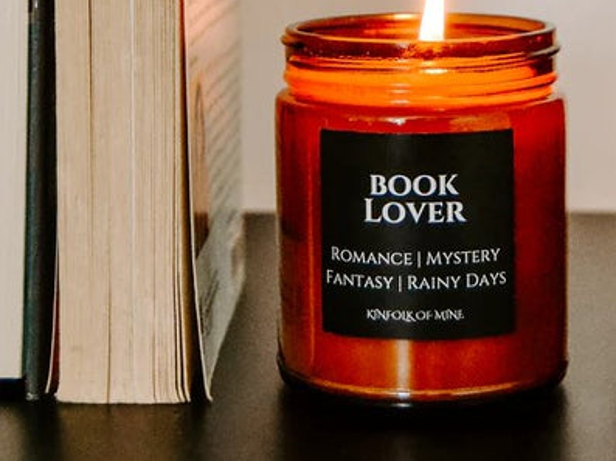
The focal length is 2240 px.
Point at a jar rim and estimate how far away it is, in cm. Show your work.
Location: (408, 44)
Edges: (284, 38), (554, 38)
Size in pixels = 554 - 284 = 270 px
Physical size ~ 6.9 cm
Depth = focal length * physical size / size in pixels = 2240 * 6.9 / 270 = 57.2 cm
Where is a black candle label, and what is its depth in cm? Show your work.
Location: (418, 235)
Edges: (411, 134), (422, 339)
Size in pixels = sqrt((422 - 411)**2 + (339 - 134)**2) = 205 px
Physical size ~ 5.0 cm
Depth = focal length * physical size / size in pixels = 2240 * 5.0 / 205 = 54.6 cm
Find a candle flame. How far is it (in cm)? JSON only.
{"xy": [435, 3], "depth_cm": 58.3}
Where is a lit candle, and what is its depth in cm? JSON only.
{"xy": [422, 205], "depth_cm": 54.9}
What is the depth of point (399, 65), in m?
0.55
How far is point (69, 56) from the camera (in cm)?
55.5
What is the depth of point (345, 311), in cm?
55.5
